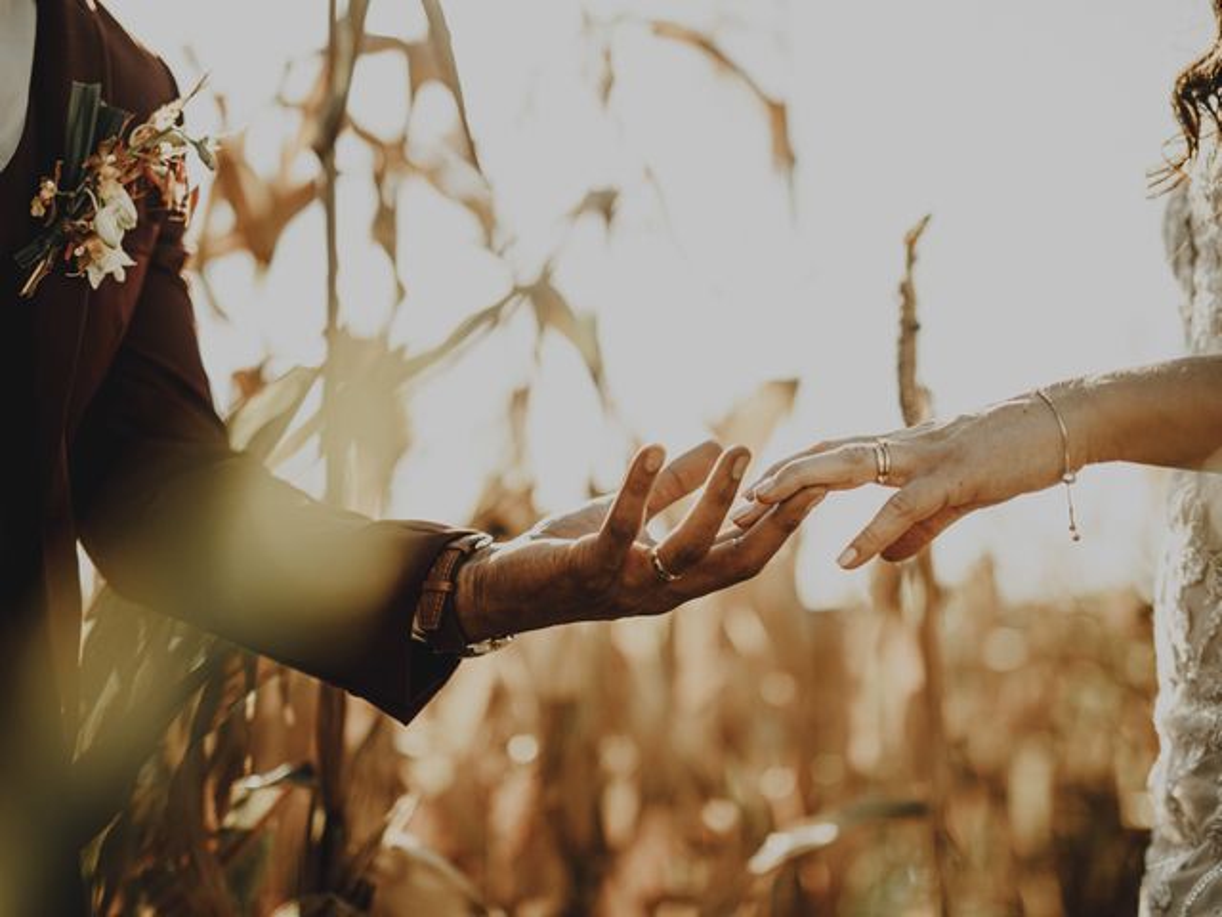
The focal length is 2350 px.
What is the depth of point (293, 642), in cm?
118.8
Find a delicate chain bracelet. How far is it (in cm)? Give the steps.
Pixel: (1064, 461)
Edge pixels: (1047, 392), (1079, 539)
Span in the image = √((1079 − 1047)² + (539 − 392)²) = 150 px
Real span ≈ 7.0 cm
Distance from the camera = focal length × real span ÷ span in the image = 2350 × 7.0 ÷ 150 = 109.7 cm
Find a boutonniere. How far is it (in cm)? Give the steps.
Pixel: (107, 186)
Edge pixels: (23, 295), (201, 83)
Span in the image = √((201 − 23)² + (295 − 83)²) = 277 px
Real span ≈ 13.6 cm
Distance from the camera = focal length × real span ÷ span in the image = 2350 × 13.6 ÷ 277 = 115.4 cm
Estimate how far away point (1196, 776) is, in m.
1.140
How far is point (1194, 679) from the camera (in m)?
1.154
